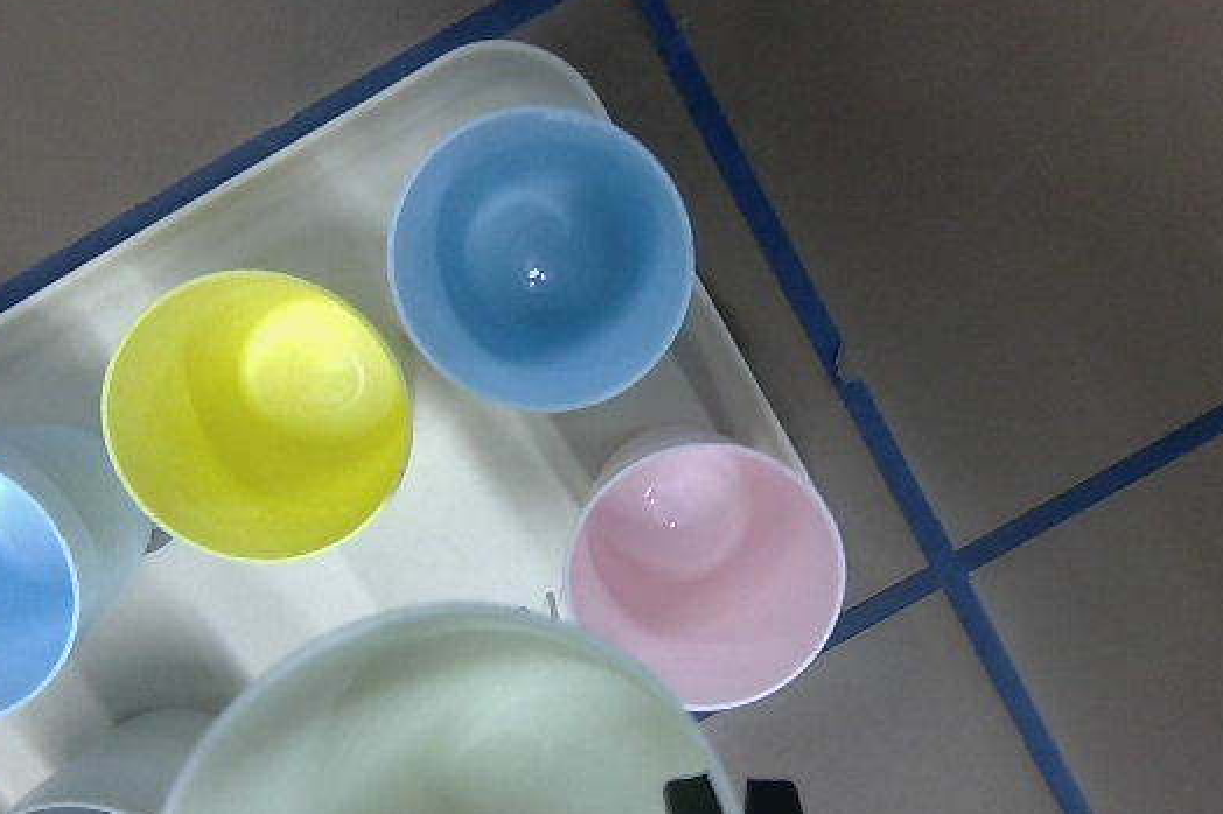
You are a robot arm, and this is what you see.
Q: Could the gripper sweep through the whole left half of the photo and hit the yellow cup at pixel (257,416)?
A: yes
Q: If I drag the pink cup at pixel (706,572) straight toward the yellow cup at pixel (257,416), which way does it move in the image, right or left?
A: left
